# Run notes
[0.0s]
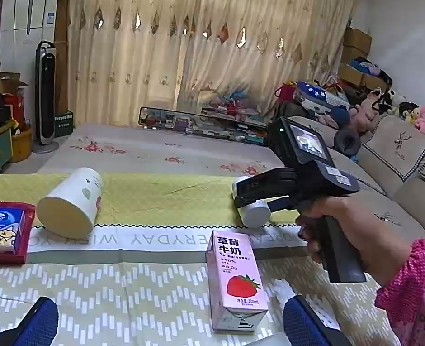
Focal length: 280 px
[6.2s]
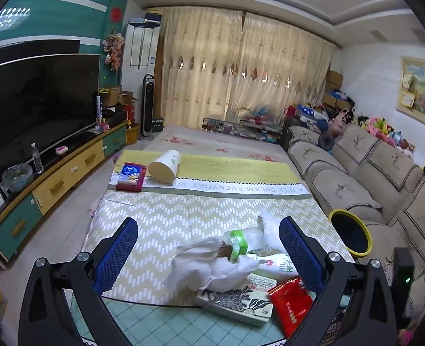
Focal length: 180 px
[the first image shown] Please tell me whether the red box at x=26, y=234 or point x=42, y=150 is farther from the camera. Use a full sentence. As for the red box at x=26, y=234 and point x=42, y=150, the farther away is point x=42, y=150.
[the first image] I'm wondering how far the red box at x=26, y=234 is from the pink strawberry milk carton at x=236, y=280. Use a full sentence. A string stretched from the pink strawberry milk carton at x=236, y=280 to the red box at x=26, y=234 would measure 0.26 metres.
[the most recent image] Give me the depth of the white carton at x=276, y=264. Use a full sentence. The white carton at x=276, y=264 lies at roughly 0.25 metres from the camera.
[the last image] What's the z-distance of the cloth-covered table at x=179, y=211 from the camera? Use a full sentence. Along the camera's viewing axis, the cloth-covered table at x=179, y=211 is 0.37 metres out.
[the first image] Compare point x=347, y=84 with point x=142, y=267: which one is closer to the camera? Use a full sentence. Between point x=347, y=84 and point x=142, y=267, the one more in the foreground is point x=142, y=267.
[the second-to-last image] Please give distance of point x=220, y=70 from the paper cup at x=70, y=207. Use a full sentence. The straight-line distance between point x=220, y=70 and the paper cup at x=70, y=207 is 2.74 metres.
